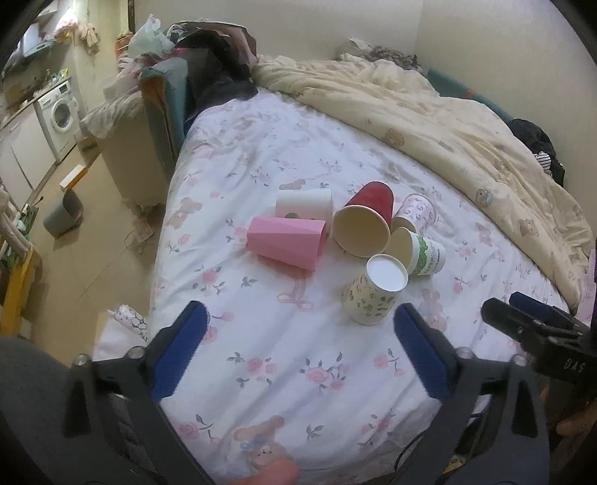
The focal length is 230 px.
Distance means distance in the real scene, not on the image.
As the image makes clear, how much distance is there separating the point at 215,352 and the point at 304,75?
0.897 m

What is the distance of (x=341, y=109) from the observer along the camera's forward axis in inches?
23.98

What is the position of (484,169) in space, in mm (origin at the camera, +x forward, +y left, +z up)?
(500, -552, 209)

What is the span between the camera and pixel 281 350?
23.6 centimetres

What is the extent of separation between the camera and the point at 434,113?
714mm

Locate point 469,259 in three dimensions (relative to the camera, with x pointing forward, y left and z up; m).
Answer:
(0.352, -0.324, -0.038)

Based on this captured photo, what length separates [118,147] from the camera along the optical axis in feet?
1.895

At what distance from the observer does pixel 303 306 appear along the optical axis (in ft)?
0.915

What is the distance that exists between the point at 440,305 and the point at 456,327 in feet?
0.147

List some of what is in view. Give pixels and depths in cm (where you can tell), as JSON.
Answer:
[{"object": "grey bin", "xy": [63, 213]}, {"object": "white cup", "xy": [304, 203], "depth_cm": 32.1}, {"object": "washing machine", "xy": [62, 112]}, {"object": "cream bear-print quilt", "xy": [448, 123], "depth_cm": 65.0}, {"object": "red ribbed cup", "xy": [368, 220], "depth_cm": 29.9}, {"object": "pink-print cup", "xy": [416, 213], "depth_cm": 33.6}]

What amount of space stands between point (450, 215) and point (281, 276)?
38.4 centimetres

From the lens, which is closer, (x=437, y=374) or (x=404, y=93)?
(x=437, y=374)

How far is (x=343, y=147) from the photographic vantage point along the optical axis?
0.540 meters

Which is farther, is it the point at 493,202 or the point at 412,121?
the point at 412,121

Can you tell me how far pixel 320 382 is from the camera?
0.216 metres

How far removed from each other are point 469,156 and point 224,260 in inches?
27.74

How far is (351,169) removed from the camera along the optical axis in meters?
0.487

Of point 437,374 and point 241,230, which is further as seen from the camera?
point 241,230
